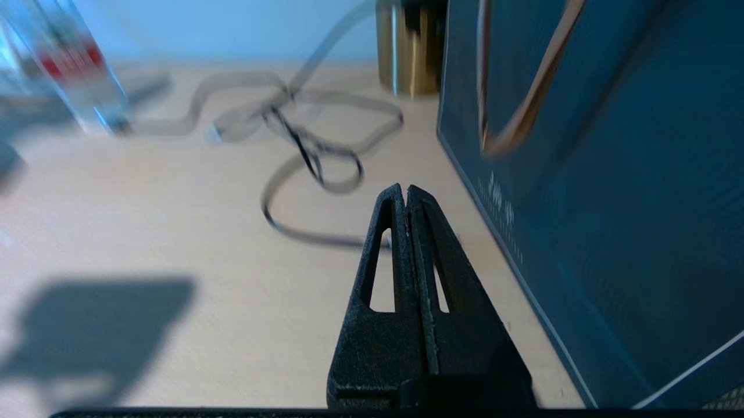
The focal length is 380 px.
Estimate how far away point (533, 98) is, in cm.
17.3
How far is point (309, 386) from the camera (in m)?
0.241
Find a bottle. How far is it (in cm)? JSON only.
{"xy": [45, 21], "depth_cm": 39.9}
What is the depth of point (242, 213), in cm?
36.1
